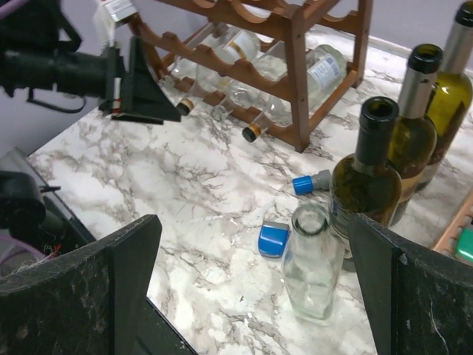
whats the distance gripper tips -> the dark green bottle @ <365, 184>
a) 34.9 cm b) 18.8 cm
Answer: b) 18.8 cm
The small blue plastic cap @ <302, 183> left of the gripper?
a) No b) Yes
Answer: a) No
how much left or right till im lined up with the rack @ <291, 18>
a) left 3.6 cm b) right 3.6 cm
Answer: b) right 3.6 cm
Need depth of the small blue plastic cap @ <302, 183> from the camera.
a) 53.5 cm b) 235.0 cm c) 112.1 cm d) 492.4 cm
Answer: a) 53.5 cm
